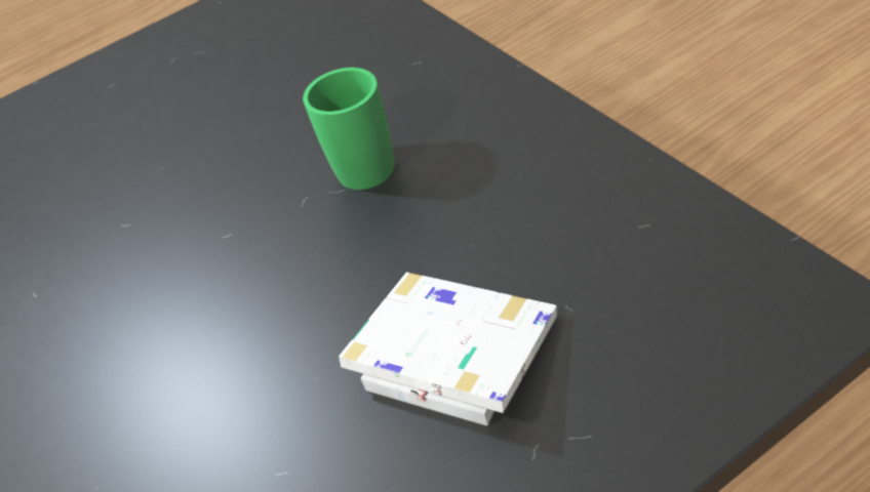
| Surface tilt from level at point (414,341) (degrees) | 12 |
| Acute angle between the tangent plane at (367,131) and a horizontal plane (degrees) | 89 |
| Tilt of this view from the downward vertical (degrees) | 45 |
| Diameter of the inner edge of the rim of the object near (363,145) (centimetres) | 6.1 |
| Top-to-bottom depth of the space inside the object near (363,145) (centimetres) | 9.3 |
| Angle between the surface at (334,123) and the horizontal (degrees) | 90 |
